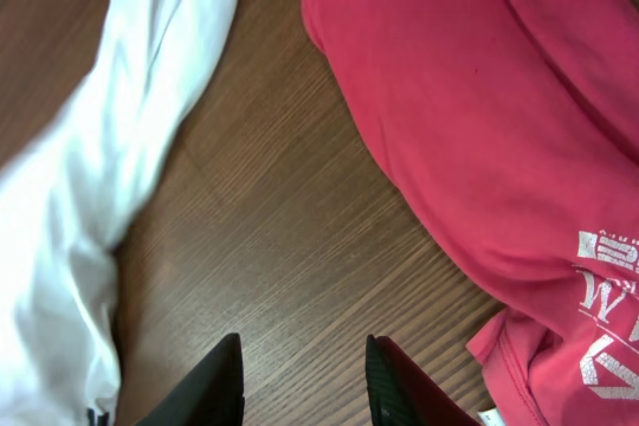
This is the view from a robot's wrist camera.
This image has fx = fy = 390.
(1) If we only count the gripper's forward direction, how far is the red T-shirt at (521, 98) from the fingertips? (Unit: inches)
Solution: Approximately 6.0 inches
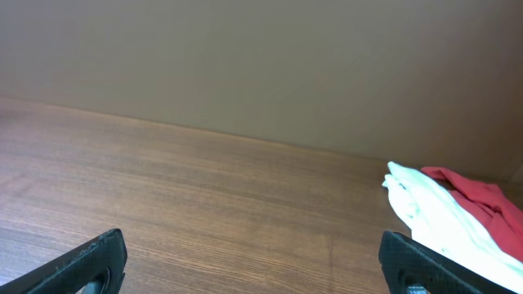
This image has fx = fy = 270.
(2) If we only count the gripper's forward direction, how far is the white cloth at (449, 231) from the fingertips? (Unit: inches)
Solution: Approximately 8.3 inches
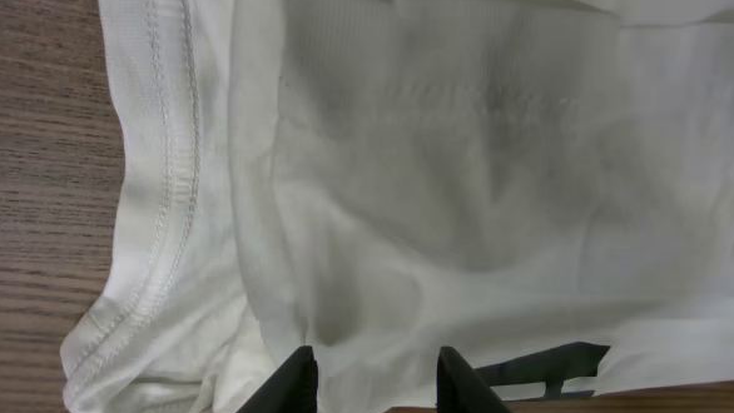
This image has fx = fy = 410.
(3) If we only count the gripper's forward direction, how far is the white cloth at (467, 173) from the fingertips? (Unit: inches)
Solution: Approximately 2.4 inches
